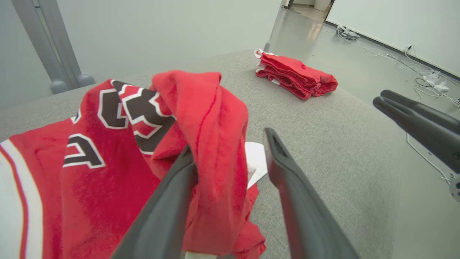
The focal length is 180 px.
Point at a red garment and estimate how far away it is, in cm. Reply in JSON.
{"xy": [307, 82], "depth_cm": 34.7}
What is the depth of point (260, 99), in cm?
33.5
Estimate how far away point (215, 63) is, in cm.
42.7
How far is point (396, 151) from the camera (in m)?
0.330
